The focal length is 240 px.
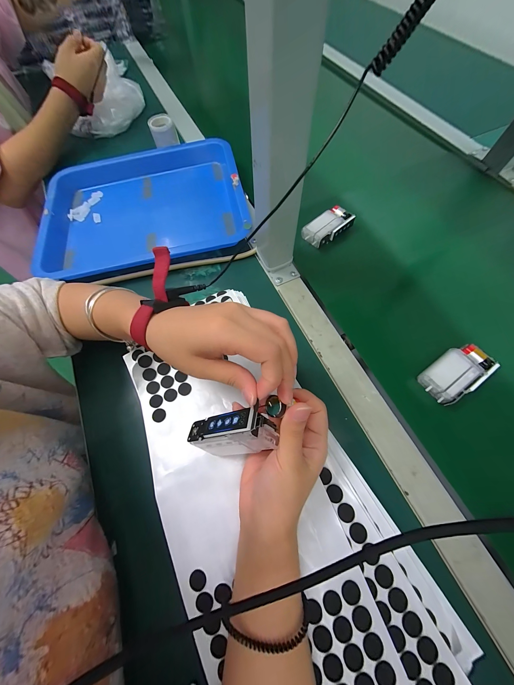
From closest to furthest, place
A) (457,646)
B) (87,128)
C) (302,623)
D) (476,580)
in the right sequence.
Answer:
(302,623), (457,646), (476,580), (87,128)

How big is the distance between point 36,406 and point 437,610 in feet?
1.359

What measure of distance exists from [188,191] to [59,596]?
54.6 centimetres

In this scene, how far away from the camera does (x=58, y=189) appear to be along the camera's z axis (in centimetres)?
41.3

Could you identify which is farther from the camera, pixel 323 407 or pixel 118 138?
pixel 118 138

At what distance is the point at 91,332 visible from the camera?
0.944 feet

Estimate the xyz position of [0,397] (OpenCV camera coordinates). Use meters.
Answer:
(-0.235, 0.050, 0.215)

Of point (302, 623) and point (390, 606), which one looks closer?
point (302, 623)

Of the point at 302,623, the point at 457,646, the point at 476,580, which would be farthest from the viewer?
the point at 476,580

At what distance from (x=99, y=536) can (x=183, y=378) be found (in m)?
0.163

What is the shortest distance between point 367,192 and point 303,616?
56.3 cm

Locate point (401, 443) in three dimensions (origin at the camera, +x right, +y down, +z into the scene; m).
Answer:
(0.159, 0.112, 0.260)

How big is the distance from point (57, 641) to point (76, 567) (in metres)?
0.041

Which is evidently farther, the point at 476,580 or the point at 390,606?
the point at 476,580

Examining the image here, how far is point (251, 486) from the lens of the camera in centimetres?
19.1

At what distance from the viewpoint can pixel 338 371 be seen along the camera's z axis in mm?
290

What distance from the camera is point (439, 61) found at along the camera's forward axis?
49.7 centimetres

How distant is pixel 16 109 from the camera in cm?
52.3

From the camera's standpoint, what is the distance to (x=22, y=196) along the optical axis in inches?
18.32

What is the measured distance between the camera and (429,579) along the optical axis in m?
0.201

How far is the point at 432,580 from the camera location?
0.661 feet

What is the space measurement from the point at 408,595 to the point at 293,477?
0.146 m

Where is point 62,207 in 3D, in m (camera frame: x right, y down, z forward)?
(-0.338, -0.235, 0.409)
